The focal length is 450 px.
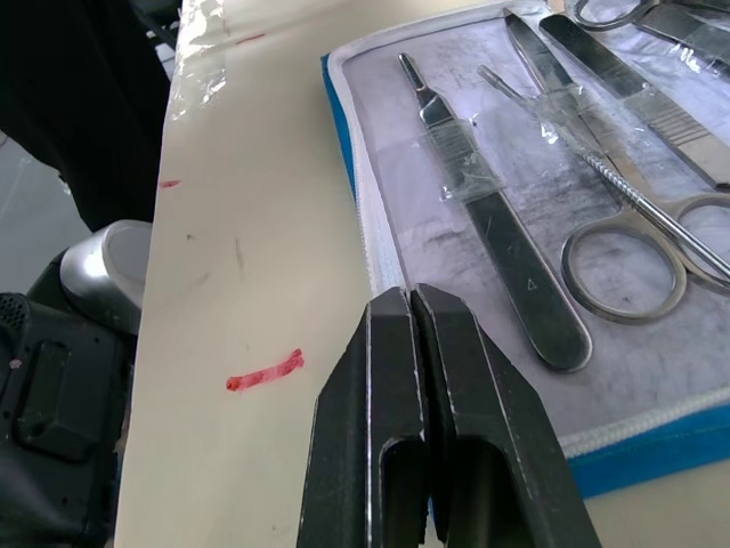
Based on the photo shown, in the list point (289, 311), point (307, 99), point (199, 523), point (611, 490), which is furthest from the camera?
point (307, 99)

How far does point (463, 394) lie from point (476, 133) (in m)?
0.096

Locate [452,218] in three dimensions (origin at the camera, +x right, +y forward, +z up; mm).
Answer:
(23, 119, 14)

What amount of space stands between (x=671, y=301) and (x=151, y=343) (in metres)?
0.136

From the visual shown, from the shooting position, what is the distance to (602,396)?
85 mm

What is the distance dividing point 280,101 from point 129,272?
21.1cm

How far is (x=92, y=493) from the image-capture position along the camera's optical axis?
24.2cm

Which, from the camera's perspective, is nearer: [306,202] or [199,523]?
[199,523]

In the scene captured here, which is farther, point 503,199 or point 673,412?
point 503,199

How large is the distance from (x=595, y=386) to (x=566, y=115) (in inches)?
3.27

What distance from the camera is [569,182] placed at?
117mm

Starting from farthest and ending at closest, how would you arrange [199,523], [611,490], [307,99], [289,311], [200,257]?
1. [307,99]
2. [200,257]
3. [289,311]
4. [199,523]
5. [611,490]

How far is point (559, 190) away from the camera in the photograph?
117 mm

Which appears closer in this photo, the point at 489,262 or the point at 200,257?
the point at 489,262

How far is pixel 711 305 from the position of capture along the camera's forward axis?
90mm

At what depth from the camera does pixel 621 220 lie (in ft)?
0.348

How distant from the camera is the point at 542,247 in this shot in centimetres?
10.9

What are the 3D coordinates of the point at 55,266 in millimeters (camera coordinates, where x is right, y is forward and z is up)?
(-245, 349, 4)

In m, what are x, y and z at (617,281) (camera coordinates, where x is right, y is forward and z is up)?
(0.056, 0.099, -0.002)

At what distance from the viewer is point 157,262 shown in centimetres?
15.3

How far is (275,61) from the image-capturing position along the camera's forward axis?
0.219m

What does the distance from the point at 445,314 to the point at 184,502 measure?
7.6cm

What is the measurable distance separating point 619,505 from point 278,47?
0.762 feet
